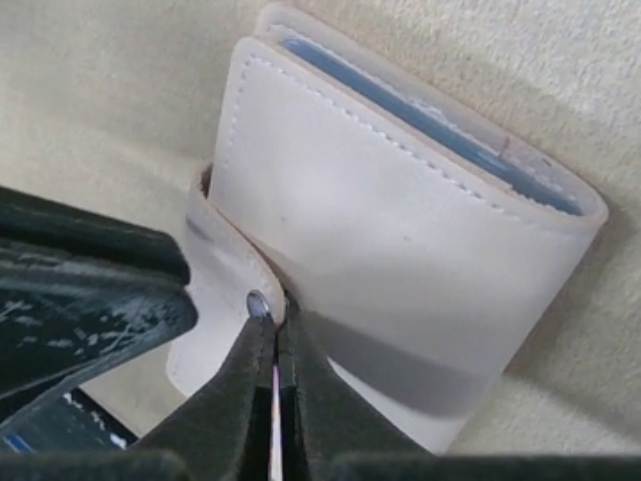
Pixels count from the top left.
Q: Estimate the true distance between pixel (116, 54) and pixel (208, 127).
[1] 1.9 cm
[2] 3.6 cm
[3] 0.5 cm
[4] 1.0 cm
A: 2
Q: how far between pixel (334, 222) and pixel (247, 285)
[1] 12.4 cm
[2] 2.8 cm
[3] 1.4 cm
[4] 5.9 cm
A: 2
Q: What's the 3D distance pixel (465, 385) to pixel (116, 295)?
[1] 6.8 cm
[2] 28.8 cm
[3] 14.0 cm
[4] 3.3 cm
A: 1
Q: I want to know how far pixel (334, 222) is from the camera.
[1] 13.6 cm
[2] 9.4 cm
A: 1
